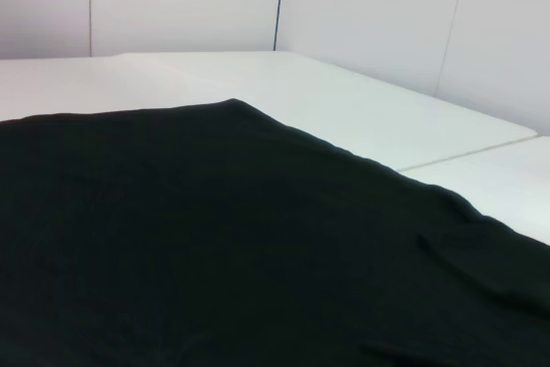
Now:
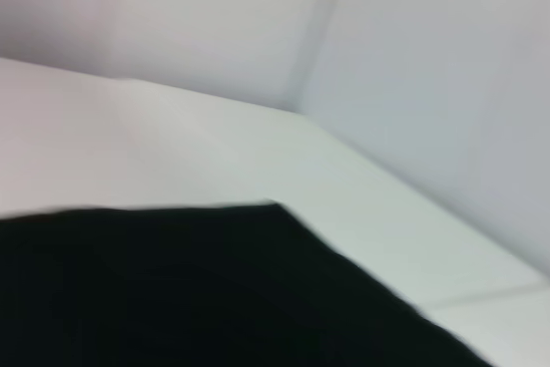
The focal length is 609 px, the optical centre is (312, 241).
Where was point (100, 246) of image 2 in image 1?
[124, 167]
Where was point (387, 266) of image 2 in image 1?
[388, 146]
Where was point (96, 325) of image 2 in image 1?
[131, 215]
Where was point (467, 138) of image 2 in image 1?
[450, 23]
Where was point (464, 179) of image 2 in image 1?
[457, 64]
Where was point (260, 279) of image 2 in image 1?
[267, 170]
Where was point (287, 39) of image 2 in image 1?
out of view
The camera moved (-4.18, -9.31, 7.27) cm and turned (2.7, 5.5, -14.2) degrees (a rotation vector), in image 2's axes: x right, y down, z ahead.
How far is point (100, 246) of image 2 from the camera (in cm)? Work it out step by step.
Match in image 1: (124, 167)
Lens distortion: small
With the camera's turn undone = (124, 167) rotated by (-2.7, -5.5, 14.2) degrees = (81, 141)
Shift in y = 141 - 246 = -105 px
Pixels from centre = 141 - 241 = -100 px
Depth = (focal length × move down - pixels from centre × move ahead) / shift = (609 × (-9.31) - (-100) × 7.27) / (-105) = (-5669.79 - (-727)) / (-105) = -4942.79 / (-105) = 47.1 cm
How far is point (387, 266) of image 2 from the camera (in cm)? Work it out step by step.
Match in image 1: (388, 146)
Lens distortion: small
With the camera's turn undone = (388, 146) rotated by (-2.7, -5.5, 14.2) degrees = (347, 190)
Shift in y = 190 - 266 = -76 px
Pixels from centre = 190 - 241 = -51 px
Depth = (focal length × move down - pixels from centre × move ahead) / shift = (609 × (-9.31) - (-51) × 7.27) / (-76) = (-5669.79 - (-370.77)) / (-76) = -5299.02 / (-76) = 69.7 cm
